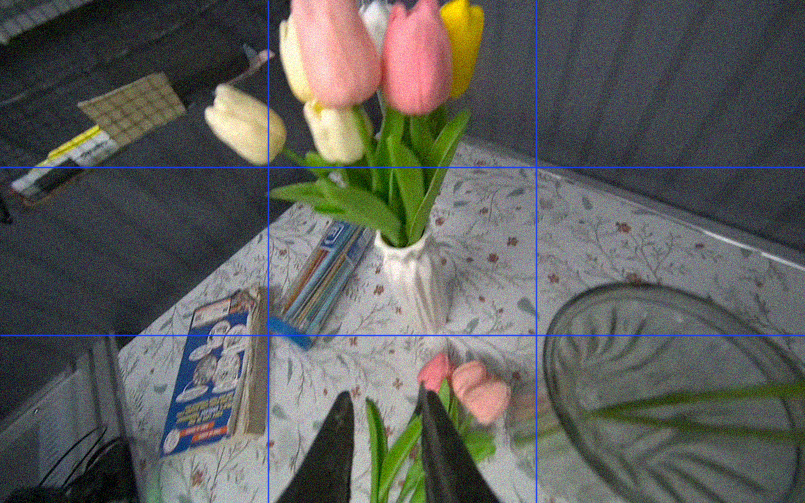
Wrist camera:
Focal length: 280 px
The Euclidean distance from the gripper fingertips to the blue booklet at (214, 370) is 39.4 centimeters.
